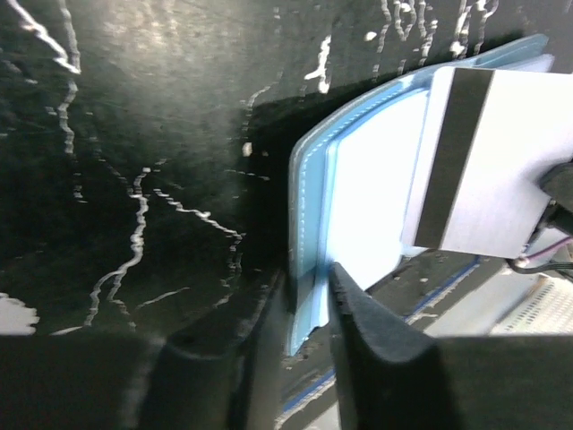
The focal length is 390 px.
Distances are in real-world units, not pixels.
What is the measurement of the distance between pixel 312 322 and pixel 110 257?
0.084 m

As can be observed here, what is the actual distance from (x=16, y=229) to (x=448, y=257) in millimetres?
272

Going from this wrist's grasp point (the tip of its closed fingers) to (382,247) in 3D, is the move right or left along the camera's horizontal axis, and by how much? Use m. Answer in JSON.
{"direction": "right", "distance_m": 0.036}

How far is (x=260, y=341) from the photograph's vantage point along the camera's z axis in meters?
0.073

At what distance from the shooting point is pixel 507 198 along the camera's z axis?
0.151 meters

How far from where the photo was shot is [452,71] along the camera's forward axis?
0.414 feet

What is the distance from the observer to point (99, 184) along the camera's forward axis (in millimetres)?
89

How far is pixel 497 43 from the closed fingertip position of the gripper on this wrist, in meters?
0.126

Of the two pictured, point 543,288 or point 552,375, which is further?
point 543,288

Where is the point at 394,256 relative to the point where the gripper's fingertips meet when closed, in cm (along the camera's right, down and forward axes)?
(4.5, 0.1, 3.4)

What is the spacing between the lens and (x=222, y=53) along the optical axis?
90mm

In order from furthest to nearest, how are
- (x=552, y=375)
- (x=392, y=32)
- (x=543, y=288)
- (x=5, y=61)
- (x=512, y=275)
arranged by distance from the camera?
(x=543, y=288)
(x=512, y=275)
(x=392, y=32)
(x=5, y=61)
(x=552, y=375)

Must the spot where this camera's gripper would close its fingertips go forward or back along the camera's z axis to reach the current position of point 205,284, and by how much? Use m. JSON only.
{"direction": "back", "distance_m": 0.019}

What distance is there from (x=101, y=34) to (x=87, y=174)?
2.9 centimetres

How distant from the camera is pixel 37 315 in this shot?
9.8cm

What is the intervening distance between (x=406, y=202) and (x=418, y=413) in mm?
141

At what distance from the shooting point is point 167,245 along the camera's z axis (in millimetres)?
112

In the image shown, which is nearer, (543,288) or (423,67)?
(423,67)

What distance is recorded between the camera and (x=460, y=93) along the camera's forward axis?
0.130 m

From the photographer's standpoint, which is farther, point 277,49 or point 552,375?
point 277,49

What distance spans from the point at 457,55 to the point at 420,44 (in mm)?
27

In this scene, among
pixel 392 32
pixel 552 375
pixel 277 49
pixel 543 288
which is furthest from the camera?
pixel 543 288

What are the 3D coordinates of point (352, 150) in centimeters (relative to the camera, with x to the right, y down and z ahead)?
(2.0, -1.9, 11.7)

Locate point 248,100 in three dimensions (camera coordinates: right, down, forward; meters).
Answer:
(-0.010, -0.030, 0.101)

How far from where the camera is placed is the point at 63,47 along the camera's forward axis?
72mm

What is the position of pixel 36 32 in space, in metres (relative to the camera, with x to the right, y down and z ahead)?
(-0.043, -0.031, 0.068)

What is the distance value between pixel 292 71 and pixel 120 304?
8.1 cm
